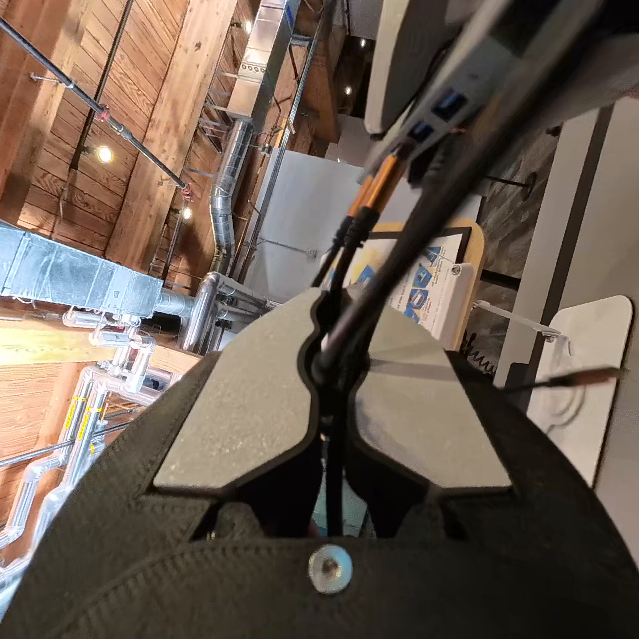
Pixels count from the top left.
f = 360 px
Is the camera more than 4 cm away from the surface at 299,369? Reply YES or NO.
YES
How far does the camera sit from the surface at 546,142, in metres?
2.979 m
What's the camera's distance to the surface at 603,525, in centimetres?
5.6 cm
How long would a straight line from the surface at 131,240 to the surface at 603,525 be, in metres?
3.755 m
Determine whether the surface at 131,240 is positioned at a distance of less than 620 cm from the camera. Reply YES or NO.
YES
